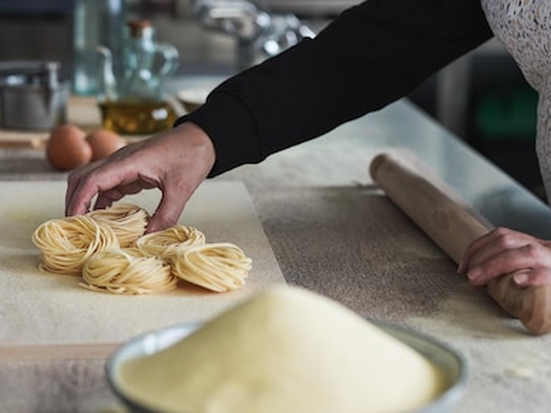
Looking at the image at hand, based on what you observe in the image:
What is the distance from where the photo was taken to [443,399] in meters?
0.77

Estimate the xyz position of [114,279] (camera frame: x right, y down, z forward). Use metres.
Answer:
(-0.17, 0.08, 1.21)

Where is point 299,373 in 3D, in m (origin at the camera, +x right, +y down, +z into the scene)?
(0.02, 0.11, 0.76)

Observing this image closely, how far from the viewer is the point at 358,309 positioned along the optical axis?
3.97 feet

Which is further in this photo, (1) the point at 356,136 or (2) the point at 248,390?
(1) the point at 356,136

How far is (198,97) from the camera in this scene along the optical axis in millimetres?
2240

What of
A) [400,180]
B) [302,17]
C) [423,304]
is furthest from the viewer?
[302,17]

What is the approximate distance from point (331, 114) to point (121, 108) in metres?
0.54

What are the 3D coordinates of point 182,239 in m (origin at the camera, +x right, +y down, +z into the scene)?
(-0.10, 0.04, 1.32)

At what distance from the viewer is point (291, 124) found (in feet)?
5.20

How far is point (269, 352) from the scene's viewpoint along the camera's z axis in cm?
78

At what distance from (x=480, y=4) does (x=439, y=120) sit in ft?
8.82

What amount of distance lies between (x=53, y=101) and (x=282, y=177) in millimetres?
526

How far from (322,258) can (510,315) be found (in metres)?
0.27

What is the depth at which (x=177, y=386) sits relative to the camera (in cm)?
78

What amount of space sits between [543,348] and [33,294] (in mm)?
511

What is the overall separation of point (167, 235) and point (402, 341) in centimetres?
49

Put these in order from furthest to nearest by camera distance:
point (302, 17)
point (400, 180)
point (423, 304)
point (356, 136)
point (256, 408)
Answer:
point (302, 17), point (356, 136), point (400, 180), point (423, 304), point (256, 408)

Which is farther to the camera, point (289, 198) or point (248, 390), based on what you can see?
point (289, 198)

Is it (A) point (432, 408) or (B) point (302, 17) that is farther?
(B) point (302, 17)

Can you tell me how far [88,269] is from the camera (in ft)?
3.99

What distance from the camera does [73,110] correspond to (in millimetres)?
2356

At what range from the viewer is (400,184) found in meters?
1.65
